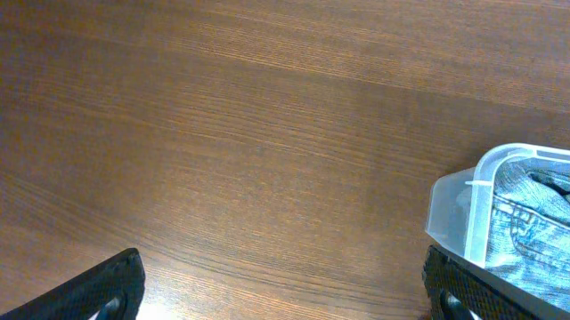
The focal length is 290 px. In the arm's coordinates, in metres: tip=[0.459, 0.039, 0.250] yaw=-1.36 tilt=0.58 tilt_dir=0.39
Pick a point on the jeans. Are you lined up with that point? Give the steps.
Jeans: pixel (527, 259)
Spot straight below the gripper: (308, 212)
Gap right in the image ~ 0.173 m
Gap up in the image ~ -0.027 m
Image right, in the arm's axes = (cos(yaw), sin(yaw)) = (cos(-1.36), sin(-1.36)) = (0.209, -0.978)
Image up, in the arm's axes = (-sin(yaw), cos(yaw)) = (0.978, 0.209)
Move = gap right * image right + gap up * image up = 0.173 * (0.209, -0.978) + (-0.027) * (0.978, 0.209) = (0.010, -0.175) m
Goal = tip + move = (0.459, 0.039) + (0.010, -0.175) = (0.469, -0.136) m
Length of the move = sqrt(0.010**2 + (-0.175)**2) = 0.175 m
Lined up (within 0.02 m)? 0.175 >= 0.02, so no
